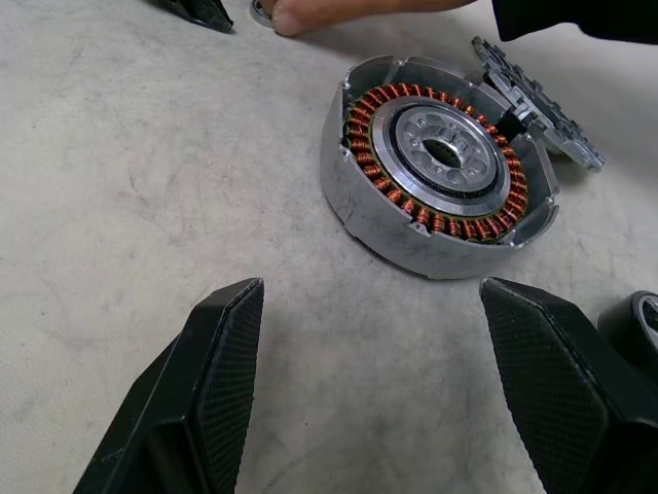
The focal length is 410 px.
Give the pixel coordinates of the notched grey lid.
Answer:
(540,109)

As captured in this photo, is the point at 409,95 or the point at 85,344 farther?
the point at 409,95

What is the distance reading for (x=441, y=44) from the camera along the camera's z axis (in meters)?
0.245

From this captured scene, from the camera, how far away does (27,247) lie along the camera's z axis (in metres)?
0.114

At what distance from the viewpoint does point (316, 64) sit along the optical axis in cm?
19.8

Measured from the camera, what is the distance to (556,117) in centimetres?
20.5

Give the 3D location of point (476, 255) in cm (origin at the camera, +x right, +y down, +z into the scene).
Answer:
(5.1, 0.2, 13.5)

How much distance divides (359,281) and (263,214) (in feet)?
0.135

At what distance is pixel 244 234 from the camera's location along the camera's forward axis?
13.7cm

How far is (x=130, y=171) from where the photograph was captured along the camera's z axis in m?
0.136

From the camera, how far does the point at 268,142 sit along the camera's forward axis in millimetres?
162

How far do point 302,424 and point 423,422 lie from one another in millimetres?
38

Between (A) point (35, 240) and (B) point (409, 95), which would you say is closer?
(A) point (35, 240)

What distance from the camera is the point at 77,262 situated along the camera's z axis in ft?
0.379

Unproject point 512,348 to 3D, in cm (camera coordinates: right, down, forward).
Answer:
(4.1, 2.2, 8.8)

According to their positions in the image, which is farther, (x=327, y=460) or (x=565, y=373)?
(x=327, y=460)

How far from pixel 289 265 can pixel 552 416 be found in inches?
3.44

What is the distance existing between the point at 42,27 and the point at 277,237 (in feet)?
0.414
